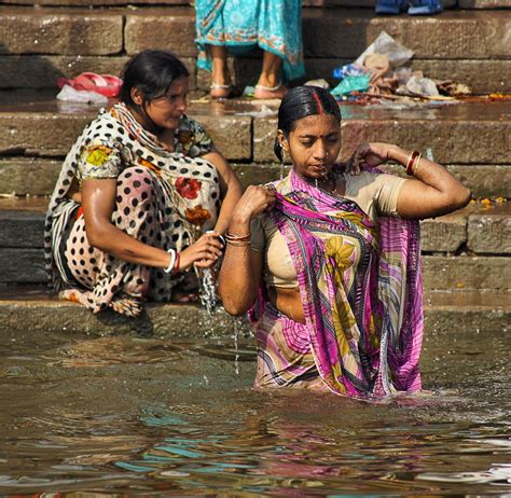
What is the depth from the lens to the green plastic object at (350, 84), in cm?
1912.5
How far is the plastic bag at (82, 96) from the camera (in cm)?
1878.1
